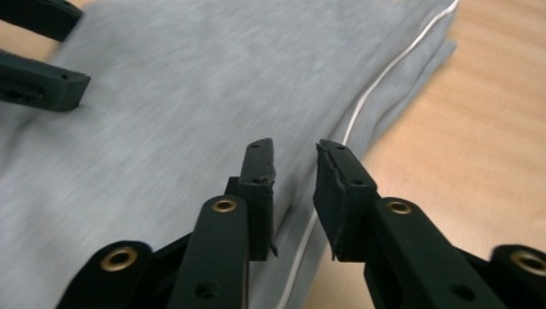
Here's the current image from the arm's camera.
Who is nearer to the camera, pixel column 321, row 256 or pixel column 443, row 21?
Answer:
pixel column 321, row 256
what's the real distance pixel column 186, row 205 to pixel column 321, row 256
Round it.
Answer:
6 centimetres
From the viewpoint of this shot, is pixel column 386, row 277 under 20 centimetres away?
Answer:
yes
